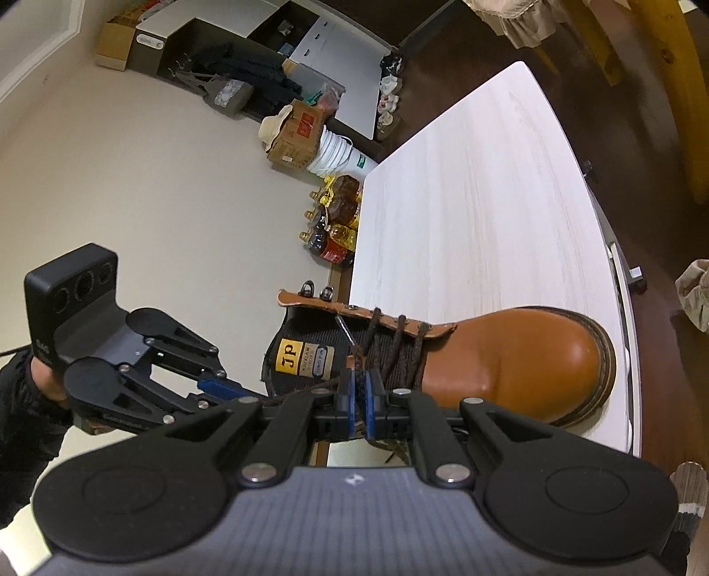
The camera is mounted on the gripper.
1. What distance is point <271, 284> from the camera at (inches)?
66.7 inches.
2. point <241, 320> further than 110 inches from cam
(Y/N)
N.
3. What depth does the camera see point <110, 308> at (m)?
0.201 meters.
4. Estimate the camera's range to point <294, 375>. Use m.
0.215 meters.
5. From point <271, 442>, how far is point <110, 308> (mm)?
221 millimeters.
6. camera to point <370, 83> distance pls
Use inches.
86.3 inches.
